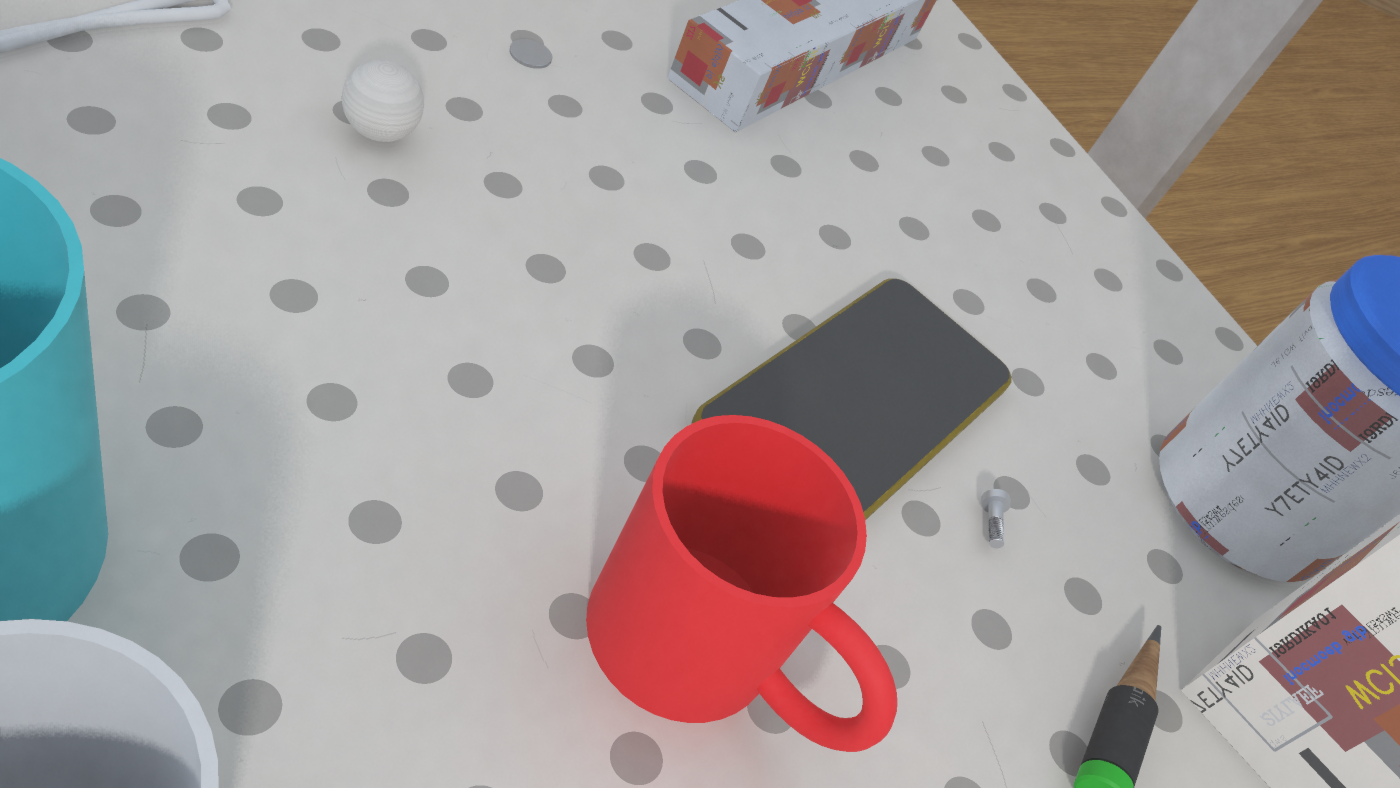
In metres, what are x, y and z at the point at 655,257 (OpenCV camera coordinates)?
(-0.019, -0.060, 0.504)

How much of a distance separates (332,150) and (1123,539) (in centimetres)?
37.1

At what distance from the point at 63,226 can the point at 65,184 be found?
17.9cm

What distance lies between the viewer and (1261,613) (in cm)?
48.5

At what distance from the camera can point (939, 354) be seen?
1.679 ft

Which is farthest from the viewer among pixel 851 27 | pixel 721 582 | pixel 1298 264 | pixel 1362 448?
pixel 1298 264

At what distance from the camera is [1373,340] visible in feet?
1.384

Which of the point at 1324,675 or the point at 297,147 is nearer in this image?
the point at 1324,675

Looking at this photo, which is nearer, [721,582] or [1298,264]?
[721,582]

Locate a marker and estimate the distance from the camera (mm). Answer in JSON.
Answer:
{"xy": [1124, 724], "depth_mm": 402}

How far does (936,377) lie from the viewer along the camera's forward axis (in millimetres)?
501

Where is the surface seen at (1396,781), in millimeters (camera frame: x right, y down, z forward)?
(235, 131, 389)

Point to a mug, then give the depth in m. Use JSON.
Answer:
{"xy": [754, 542], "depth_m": 0.392}

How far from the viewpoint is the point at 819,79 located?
62.5cm

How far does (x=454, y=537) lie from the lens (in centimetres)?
38.3

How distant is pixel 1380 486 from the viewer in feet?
1.451

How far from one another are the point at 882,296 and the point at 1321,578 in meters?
0.210

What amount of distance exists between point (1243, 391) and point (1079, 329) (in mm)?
110

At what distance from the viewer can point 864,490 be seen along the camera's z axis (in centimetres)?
44.5
